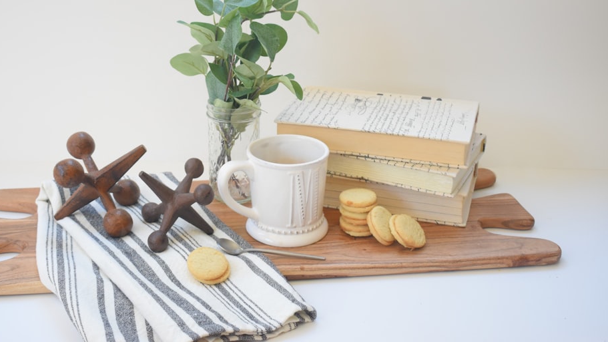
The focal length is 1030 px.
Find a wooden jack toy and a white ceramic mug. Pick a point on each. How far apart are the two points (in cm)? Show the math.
Wooden jack toy: at (98, 184), depth ~ 108.6 cm
White ceramic mug: at (281, 189), depth ~ 104.2 cm
Difference across the image ~ 19.3 cm
Depth difference = 108.6 - 104.2 = 4.4 cm
Distance = sqrt(difference across the image**2 + depth difference**2) = sqrt(19.3**2 + 4.4**2) = 19.8 cm
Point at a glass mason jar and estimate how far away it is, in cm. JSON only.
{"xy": [231, 144], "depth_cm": 115.2}
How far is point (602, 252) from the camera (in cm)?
109.0
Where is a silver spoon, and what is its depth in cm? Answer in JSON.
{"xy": [239, 250], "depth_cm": 103.7}
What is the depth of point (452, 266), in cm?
104.0
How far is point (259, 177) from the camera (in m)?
1.046
